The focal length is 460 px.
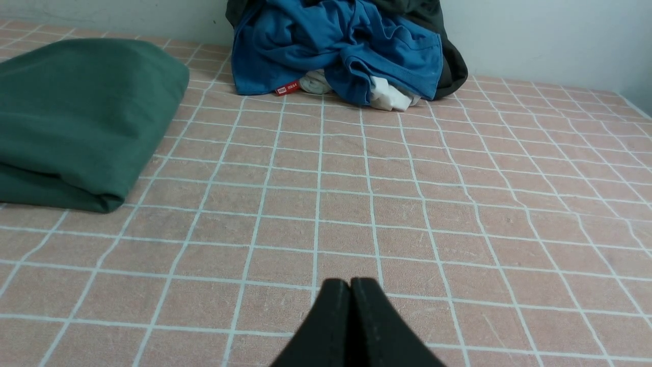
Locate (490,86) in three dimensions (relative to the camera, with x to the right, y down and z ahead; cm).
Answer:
(24.3, -16.5, 72.8)

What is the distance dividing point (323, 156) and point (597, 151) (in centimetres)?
34.4

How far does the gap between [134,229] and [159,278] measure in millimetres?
58

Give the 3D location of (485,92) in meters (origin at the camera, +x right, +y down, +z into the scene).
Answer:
(0.228, -0.152, 0.705)

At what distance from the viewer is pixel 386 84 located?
57.2 centimetres

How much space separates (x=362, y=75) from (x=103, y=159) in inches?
12.35

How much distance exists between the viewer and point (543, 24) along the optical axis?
28.62 inches

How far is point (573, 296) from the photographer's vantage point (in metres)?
0.344

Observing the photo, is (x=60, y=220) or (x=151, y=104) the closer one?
(x=60, y=220)

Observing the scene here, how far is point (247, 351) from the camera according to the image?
271 mm

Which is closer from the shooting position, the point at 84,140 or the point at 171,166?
the point at 84,140

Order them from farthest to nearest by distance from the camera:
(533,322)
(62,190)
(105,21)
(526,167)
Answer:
(105,21), (526,167), (62,190), (533,322)

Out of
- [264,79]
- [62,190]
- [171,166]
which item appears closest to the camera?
[62,190]

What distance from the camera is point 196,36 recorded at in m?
0.742

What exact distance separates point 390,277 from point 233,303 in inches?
4.48

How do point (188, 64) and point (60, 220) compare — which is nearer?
point (60, 220)

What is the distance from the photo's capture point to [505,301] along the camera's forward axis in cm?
33.0

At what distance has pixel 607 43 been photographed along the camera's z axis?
2.437 ft

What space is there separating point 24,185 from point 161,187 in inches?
3.86

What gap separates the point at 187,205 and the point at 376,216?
0.519 feet

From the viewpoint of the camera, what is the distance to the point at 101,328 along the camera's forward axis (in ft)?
0.895

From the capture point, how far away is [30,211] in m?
0.352

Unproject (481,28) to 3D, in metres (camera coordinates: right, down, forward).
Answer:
(0.229, -0.258, 0.732)
